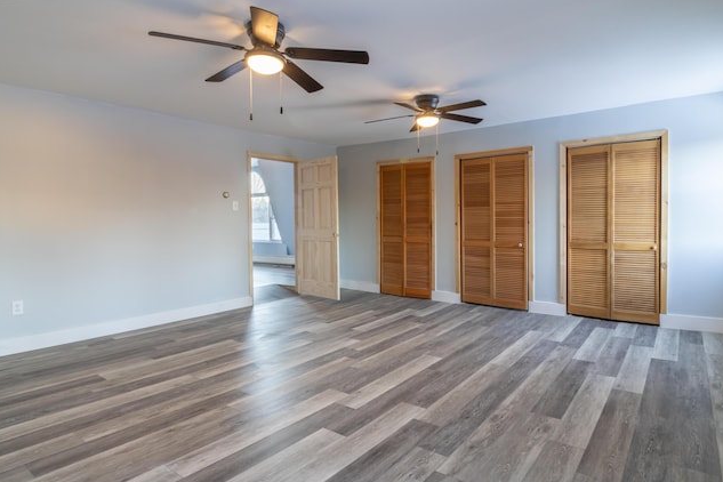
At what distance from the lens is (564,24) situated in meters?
2.64

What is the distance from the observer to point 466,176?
227 inches

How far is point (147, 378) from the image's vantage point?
318cm

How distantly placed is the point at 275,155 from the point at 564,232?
4.13 metres

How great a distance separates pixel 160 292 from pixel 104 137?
181 centimetres

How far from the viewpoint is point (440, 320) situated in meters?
4.90

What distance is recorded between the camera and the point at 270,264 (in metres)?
10.6

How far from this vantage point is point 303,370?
130 inches

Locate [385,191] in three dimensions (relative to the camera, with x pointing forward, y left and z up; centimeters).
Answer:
(663, -39, 81)

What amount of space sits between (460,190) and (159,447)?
478cm

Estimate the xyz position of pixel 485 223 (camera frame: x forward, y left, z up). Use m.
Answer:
(5.63, -1.72, 0.24)

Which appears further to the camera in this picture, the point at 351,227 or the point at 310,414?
the point at 351,227

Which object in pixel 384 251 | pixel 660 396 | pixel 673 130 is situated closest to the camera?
pixel 660 396

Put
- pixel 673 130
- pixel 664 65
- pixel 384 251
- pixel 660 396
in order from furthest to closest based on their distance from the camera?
1. pixel 384 251
2. pixel 673 130
3. pixel 664 65
4. pixel 660 396

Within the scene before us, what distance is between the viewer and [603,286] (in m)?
4.86

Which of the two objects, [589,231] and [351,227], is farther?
[351,227]

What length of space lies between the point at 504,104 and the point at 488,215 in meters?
1.63

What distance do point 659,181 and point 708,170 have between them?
0.42 metres

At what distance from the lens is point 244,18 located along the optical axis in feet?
8.31

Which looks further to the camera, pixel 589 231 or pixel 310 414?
pixel 589 231

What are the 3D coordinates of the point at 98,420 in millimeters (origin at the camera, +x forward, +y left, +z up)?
(2519, 1622, -1111)

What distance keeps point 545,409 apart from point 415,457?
1.05 m

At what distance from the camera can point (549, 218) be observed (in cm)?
516
